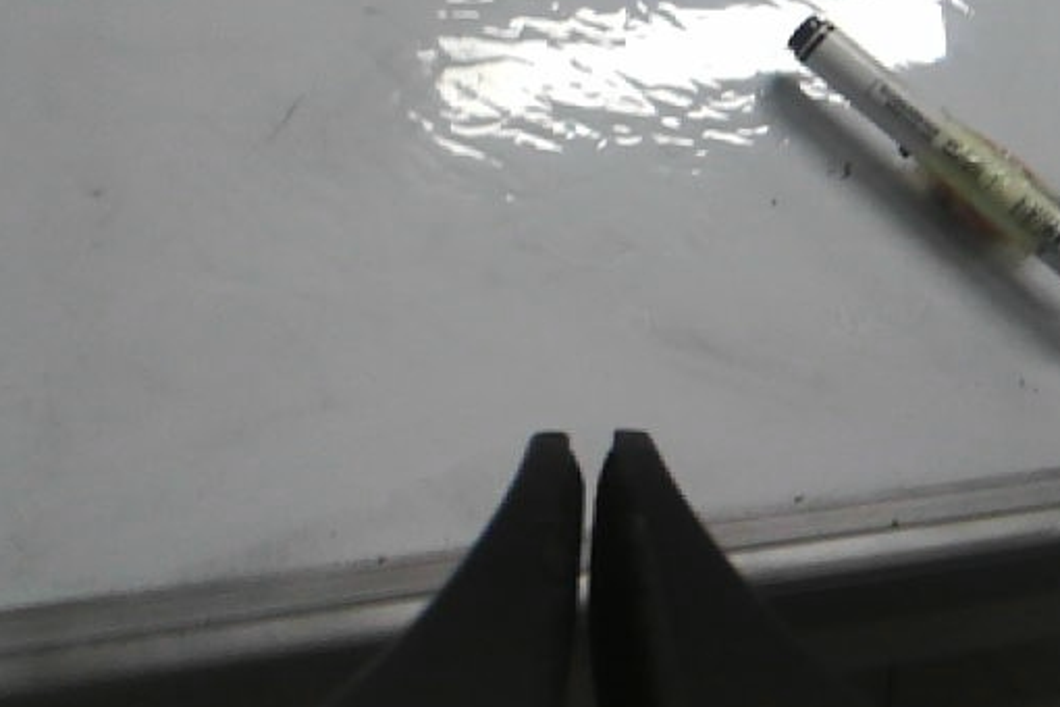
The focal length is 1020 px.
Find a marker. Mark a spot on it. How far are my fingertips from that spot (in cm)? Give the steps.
Where the fingertips would meet: pixel (590, 505), depth ≈ 11.6 cm
Marker: pixel (992, 181), depth ≈ 29.2 cm
Ahead = object depth − fingertip depth = 29.2 − 11.6 = 17.6 cm
Right of the fingertips ≈ 11.4 cm
Down from the fingertips ≈ -4.2 cm
Distance = √(ahead² + right² + down²) = √(17.6² + 11.4² + (-4.2)²) = 21.4 cm
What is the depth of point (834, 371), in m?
0.290
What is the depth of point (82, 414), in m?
0.254
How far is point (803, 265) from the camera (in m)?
0.300
